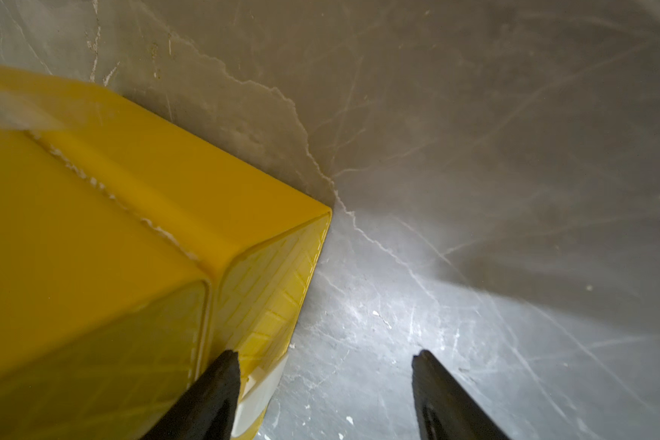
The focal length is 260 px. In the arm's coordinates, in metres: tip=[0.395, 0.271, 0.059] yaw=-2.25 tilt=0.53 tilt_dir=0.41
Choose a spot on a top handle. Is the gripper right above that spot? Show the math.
Top handle: at (259, 389)
Going straight down, the gripper lands at: (363, 298)
Gap right in the picture ≈ -0.049 m
Gap up in the picture ≈ -0.051 m
Picture right, in the arm's axes = (cos(yaw), sin(yaw)) = (cos(-2.25), sin(-2.25)) = (-0.628, -0.778)
Picture up, in the arm's axes = (-sin(yaw), cos(yaw)) = (0.778, -0.628)
Move = gap right * picture right + gap up * picture up = -0.049 * (-0.628, -0.778) + (-0.051) * (0.778, -0.628) = (-0.009, 0.070) m
Target = tip + move = (0.395, 0.271) + (-0.009, 0.070) = (0.386, 0.341) m
Distance to move = sqrt((-0.009)^2 + 0.070^2) = 0.071 m
Lined up (within 0.02 m)? 0.071 >= 0.02, so no
